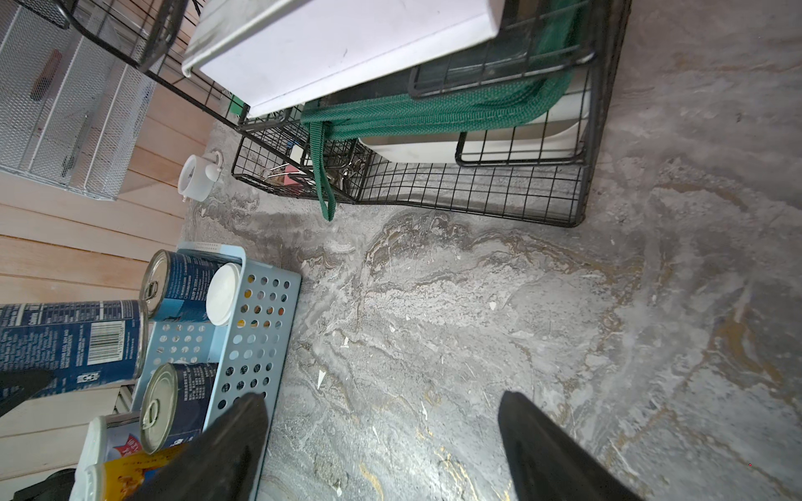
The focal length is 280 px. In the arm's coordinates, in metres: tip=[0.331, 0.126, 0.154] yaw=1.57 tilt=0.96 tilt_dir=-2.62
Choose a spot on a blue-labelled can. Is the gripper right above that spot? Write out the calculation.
Blue-labelled can: at (182, 383)
Where the gripper would land: (500, 376)
Error right in the picture ≈ -0.273 m
Error up in the picture ≈ -0.015 m
Picture right, in the arm's axes = (cos(yaw), sin(yaw)) = (cos(1.57), sin(1.57)) = (0.001, 1.000)
Picture up, in the arm's axes = (-sin(yaw), cos(yaw)) = (-1.000, 0.001)
Move = error right · picture right + error up · picture up = -0.273 · (0.001, 1.000) + (-0.015) · (-1.000, 0.001) = (0.015, -0.273) m
Goal = tip + move = (0.331, 0.126) + (0.015, -0.273) = (0.346, -0.147) m
Distance to move = √(0.015² + (-0.273)²) = 0.273 m
Lined up (within 0.02 m)? 0.273 ≥ 0.02, so no
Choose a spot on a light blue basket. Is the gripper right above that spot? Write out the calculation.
Light blue basket: at (246, 345)
Where the gripper would land: (500, 376)
Error right in the picture ≈ -0.245 m
Error up in the picture ≈ 0.019 m
Picture right, in the arm's axes = (cos(yaw), sin(yaw)) = (cos(1.57), sin(1.57)) = (0.001, 1.000)
Picture up, in the arm's axes = (-sin(yaw), cos(yaw)) = (-1.000, 0.001)
Move = error right · picture right + error up · picture up = -0.245 · (0.001, 1.000) + 0.019 · (-1.000, 0.001) = (-0.019, -0.245) m
Goal = tip + move = (0.331, 0.126) + (-0.019, -0.245) = (0.312, -0.119) m
Distance to move = √((-0.019)² + (-0.245)²) = 0.246 m
Lined up (within 0.02 m)? 0.246 ≥ 0.02, so no
